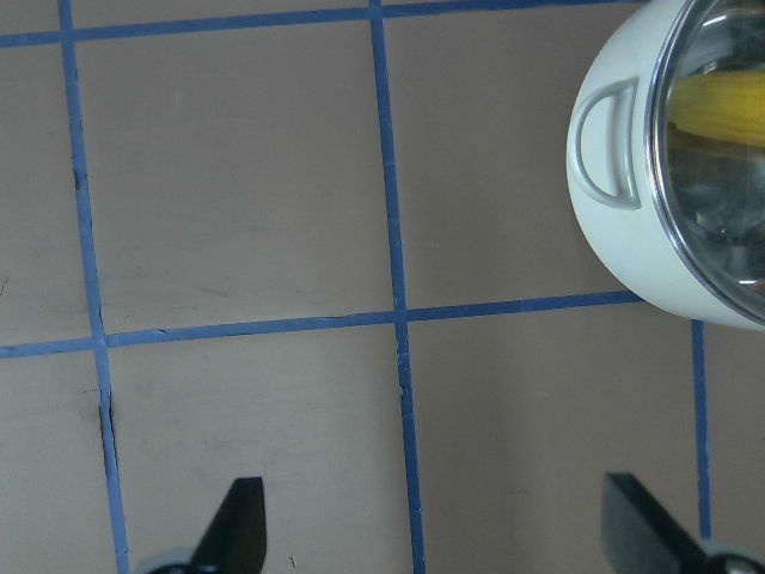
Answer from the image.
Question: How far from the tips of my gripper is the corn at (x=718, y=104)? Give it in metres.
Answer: It measures 0.328 metres.

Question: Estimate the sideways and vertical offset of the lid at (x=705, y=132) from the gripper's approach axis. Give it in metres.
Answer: Shift 0.202 metres right and 0.140 metres up.

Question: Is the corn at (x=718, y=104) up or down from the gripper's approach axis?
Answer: Go up.

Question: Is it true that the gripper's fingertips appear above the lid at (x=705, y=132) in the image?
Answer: No.

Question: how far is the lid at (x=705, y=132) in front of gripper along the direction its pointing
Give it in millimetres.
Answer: That'd be 224 millimetres.

